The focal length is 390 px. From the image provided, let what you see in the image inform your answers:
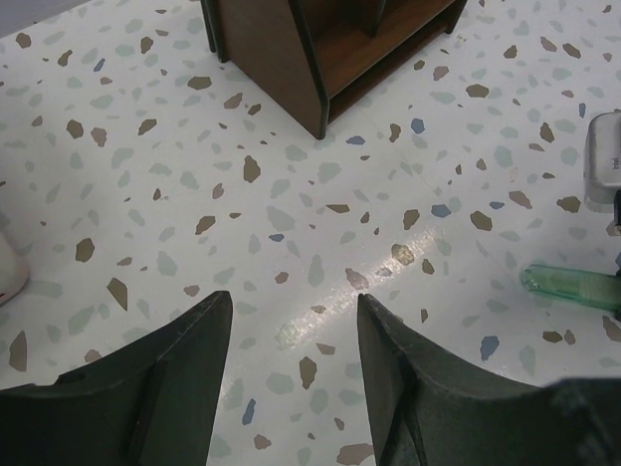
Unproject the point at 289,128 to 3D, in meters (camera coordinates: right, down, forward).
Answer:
(-0.018, -0.089, 0.334)

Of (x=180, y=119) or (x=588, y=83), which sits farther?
(x=588, y=83)

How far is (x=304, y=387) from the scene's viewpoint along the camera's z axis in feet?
0.85

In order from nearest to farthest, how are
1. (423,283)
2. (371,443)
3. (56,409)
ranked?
(56,409) < (371,443) < (423,283)

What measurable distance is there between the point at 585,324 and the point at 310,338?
0.20m

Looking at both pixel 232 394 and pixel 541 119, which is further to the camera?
pixel 541 119

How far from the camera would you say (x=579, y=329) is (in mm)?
275

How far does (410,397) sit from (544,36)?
1.428ft

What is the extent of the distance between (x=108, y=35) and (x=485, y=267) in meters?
0.40

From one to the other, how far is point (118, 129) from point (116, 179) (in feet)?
0.16

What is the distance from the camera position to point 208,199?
309 millimetres

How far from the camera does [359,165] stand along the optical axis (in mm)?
322

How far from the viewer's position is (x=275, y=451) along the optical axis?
0.24 meters

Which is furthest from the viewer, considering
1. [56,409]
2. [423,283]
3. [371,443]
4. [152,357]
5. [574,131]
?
[574,131]

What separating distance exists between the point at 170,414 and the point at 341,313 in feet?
0.66

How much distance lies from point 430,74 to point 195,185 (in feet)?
0.77

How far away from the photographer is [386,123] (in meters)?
0.34

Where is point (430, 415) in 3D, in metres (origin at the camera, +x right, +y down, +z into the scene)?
(0.019, 0.029, 0.060)

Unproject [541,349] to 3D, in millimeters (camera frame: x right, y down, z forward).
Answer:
(164, 83, 270)

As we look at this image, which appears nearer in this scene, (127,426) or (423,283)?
(127,426)

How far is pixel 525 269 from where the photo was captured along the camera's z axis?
0.29 meters

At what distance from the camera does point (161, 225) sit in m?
0.30

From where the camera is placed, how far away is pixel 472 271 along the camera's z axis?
0.952 ft
